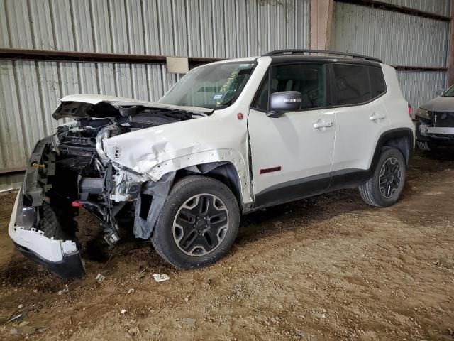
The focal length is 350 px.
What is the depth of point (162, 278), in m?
2.855
